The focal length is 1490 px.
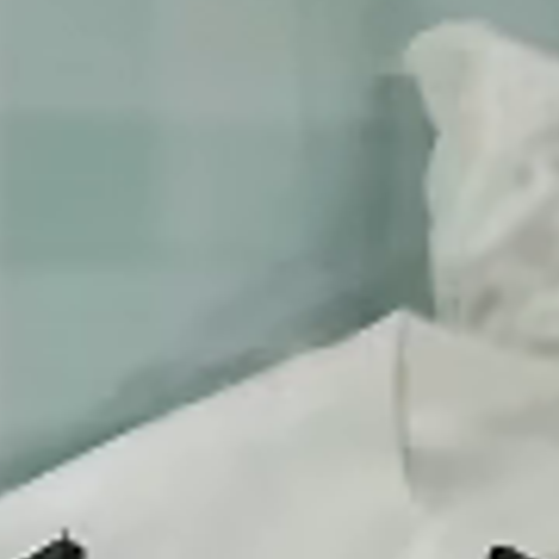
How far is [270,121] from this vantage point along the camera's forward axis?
382 mm

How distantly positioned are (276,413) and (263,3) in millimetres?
107

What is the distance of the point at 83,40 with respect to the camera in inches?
14.73

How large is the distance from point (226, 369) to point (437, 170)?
0.257 ft

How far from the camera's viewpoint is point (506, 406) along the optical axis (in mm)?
378

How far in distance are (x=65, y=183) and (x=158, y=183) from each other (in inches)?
0.90

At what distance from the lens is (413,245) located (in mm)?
386

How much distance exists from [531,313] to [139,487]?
114mm

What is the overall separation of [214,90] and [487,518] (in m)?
0.128

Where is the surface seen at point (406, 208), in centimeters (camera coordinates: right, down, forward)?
(3.3, -1.8, 38.7)

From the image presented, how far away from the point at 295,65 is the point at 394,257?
5.6 centimetres

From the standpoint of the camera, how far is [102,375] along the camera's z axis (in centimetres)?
35.8

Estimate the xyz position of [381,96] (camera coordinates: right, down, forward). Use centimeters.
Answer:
(2.7, -4.8, 39.2)

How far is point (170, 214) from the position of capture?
0.370 metres

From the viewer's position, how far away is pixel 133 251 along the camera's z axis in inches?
14.41

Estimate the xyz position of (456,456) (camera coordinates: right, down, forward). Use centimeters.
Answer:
(4.4, 4.4, 37.1)

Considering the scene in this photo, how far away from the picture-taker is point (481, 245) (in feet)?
1.281

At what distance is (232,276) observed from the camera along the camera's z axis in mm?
371
